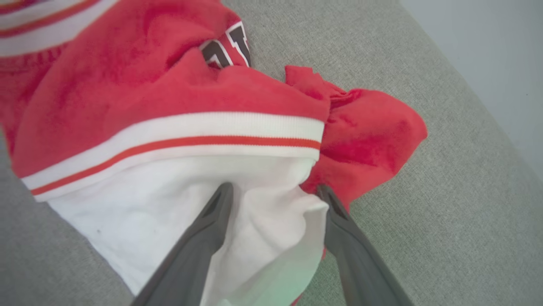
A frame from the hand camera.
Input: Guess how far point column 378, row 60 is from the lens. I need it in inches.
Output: 7.0 in
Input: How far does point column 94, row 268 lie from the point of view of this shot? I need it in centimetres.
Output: 12.5 cm
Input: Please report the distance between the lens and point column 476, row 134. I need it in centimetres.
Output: 18.6 cm
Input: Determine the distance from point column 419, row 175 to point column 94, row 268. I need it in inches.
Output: 9.3 in
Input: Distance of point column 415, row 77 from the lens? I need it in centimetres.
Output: 18.3 cm
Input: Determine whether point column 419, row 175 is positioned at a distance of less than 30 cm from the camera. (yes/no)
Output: Yes
